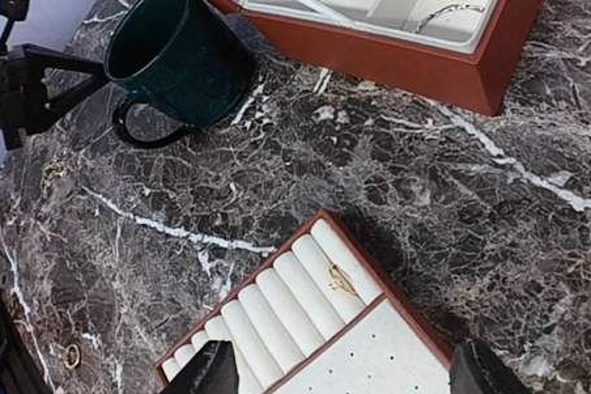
> If the wrist rolled 180 degrees so the camera is upside down, would the dark green cup at (178, 62) show up to the left or right of the jewelry at (454, 7)?
a) right
b) left
a)
> If the jewelry at (454, 7) rolls and bumps the dark green cup at (178, 62), does the dark green cup at (178, 62) get pushed right or left as the camera sees it?
a) right
b) left
b)
